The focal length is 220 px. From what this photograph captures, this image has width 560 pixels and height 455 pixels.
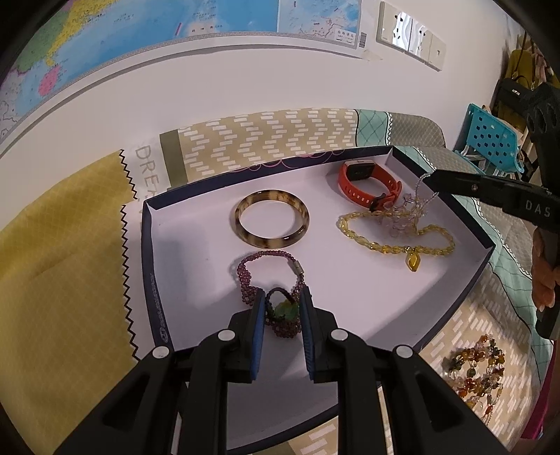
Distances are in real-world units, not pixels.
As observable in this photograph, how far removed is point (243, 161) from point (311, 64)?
0.565 ft

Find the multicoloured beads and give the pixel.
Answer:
(476, 375)

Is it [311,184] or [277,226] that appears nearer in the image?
[277,226]

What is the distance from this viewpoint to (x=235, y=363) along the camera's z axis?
66 millimetres

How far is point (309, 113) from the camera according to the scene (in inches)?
10.28

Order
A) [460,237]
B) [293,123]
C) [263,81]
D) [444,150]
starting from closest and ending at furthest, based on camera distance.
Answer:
[460,237], [263,81], [293,123], [444,150]

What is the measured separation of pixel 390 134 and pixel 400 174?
0.558 feet

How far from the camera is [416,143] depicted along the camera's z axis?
0.385 metres

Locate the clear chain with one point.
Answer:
(417,206)

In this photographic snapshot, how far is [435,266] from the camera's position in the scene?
6.36 inches

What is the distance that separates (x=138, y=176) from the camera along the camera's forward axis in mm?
207

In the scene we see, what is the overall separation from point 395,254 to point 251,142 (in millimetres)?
212

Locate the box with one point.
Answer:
(466,290)

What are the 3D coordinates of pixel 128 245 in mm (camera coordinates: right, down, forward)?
(-136, 4, 158)

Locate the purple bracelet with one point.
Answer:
[266,280]

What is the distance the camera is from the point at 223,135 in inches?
9.00

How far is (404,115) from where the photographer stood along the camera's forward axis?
13.37 inches

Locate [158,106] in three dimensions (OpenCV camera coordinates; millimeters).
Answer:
(-141, -156, 181)

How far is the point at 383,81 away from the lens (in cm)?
27.5

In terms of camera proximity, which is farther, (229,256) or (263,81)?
(263,81)

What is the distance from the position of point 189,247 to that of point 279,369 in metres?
0.110
